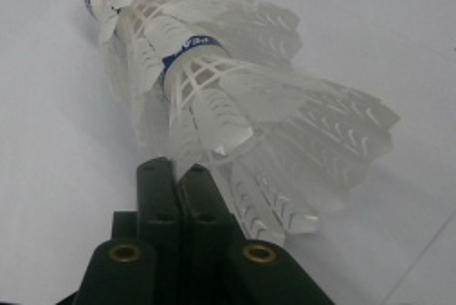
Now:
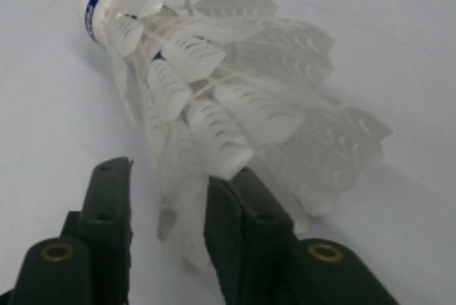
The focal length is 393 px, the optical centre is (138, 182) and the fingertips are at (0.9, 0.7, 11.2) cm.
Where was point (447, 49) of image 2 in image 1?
[412, 30]
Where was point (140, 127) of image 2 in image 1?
[124, 99]
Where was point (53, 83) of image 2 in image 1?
[54, 48]
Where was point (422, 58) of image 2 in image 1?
[389, 37]
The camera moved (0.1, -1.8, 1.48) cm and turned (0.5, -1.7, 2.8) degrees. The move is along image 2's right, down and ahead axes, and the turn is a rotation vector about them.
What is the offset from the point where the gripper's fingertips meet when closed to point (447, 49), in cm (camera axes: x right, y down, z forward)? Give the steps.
In image 1: (412, 30)
Lens distortion: small
With the camera's turn undone = (412, 30) rotated by (-0.5, 1.7, -2.8) degrees = (421, 17)
Disparity in y = 17 - 49 = -32 px
Pixels from centre = 17 - 182 = -165 px
Depth = (focal length * move down - pixels from centre * move ahead) / disparity = (393 * (-1.8) - (-165) * 1.48) / (-32) = (-707.4 - (-244.2)) / (-32) = -463.2 / (-32) = 14.5 cm
Right of the camera: about 11.6 cm
Down from the camera: about -4.9 cm
Offset = (right, down, depth) - fingertips = (11.6, -4.9, 14.5) - (0.9, 0.7, 11.2) = (10.7, -5.6, 3.3) cm
Between the fingers? no
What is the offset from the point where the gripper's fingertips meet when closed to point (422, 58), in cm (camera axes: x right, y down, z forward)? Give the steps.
In image 1: (389, 37)
Lens distortion: small
With the camera's turn undone = (389, 37) rotated by (-0.5, 1.7, -2.8) degrees = (397, 26)
Disparity in y = 26 - 58 = -32 px
Pixels from centre = 26 - 182 = -156 px
Depth = (focal length * move down - pixels from centre * move ahead) / disparity = (393 * (-1.8) - (-156) * 1.48) / (-32) = (-707.4 - (-230.88)) / (-32) = -476.52 / (-32) = 14.9 cm
Right of the camera = (x - centre x) * depth / focal length = (422 - 138) * 14.9 / 393 = 10.8 cm
Down from the camera = (y - centre y) * depth / focal length = (58 - 182) * 14.9 / 393 = -4.7 cm
Offset = (right, down, depth) - fingertips = (10.8, -4.7, 14.9) - (0.9, 0.7, 11.2) = (9.9, -5.4, 3.7) cm
Between the fingers? no
